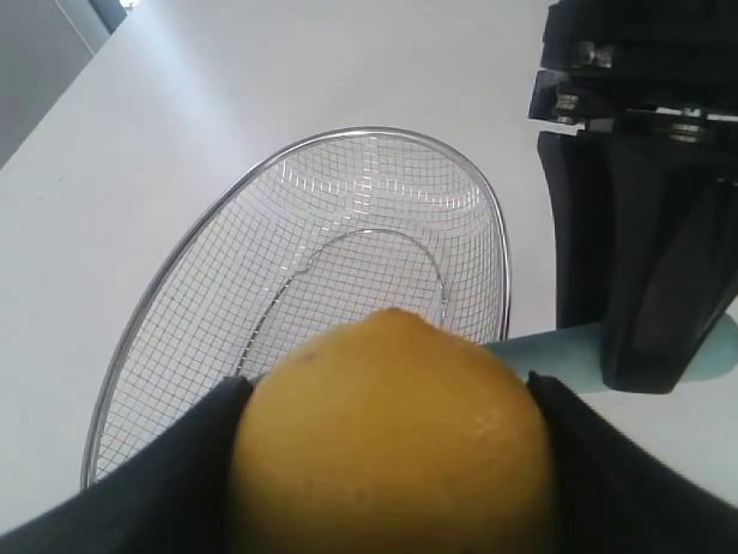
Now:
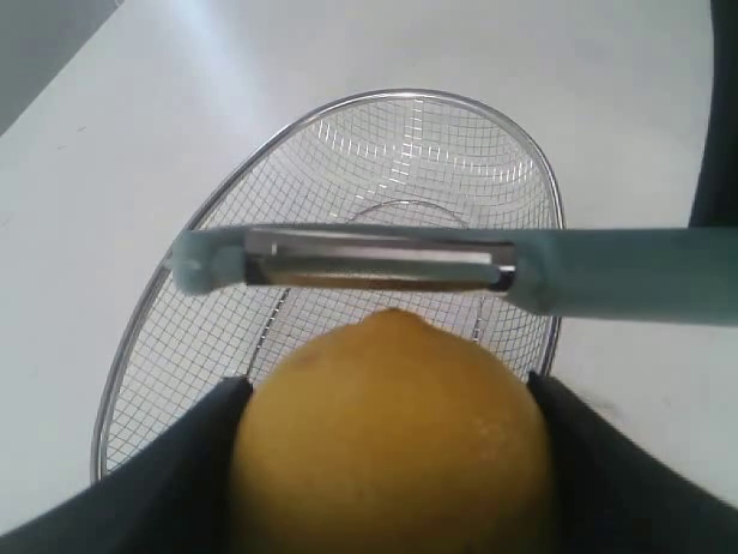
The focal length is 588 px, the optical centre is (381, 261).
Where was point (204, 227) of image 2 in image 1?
[178, 267]
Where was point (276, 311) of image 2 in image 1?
[251, 342]
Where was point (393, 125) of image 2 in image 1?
[352, 161]
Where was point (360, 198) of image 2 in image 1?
[325, 230]
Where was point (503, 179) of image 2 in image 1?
[455, 205]
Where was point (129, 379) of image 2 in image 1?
[113, 416]
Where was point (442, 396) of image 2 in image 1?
moved
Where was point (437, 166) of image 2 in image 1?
[396, 195]
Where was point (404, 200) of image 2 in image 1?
[367, 229]
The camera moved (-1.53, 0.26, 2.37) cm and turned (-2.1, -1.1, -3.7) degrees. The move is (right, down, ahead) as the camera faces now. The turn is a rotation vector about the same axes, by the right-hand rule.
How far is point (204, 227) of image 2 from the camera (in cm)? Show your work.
Same point in image 1: (178, 267)
Lens distortion: small
Without the rotation = (178, 267) rotated by (2.1, 1.1, 3.7) degrees = (191, 233)
Shift in x = 191 − 204 = -13 px
Pixels from centre = 191 − 381 = -190 px
Depth = (focal length × move right − pixels from centre × move ahead) ÷ shift = (588 × (-1.53) − (-190) × 2.37) ÷ (-13) = (-899.64 − (-450.3)) ÷ (-13) = -449.34 ÷ (-13) = 34.6 cm
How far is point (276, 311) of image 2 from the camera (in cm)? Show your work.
Same point in image 1: (251, 342)
Lens distortion: small
Without the rotation = (251, 342) rotated by (2.1, 1.1, 3.7) degrees = (259, 312)
Shift in x = 259 − 276 = -17 px
Pixels from centre = 259 − 381 = -122 px
Depth = (focal length × move right − pixels from centre × move ahead) ÷ shift = (588 × (-1.53) − (-122) × 2.37) ÷ (-17) = (-899.64 − (-289.14)) ÷ (-17) = -610.5 ÷ (-17) = 35.9 cm
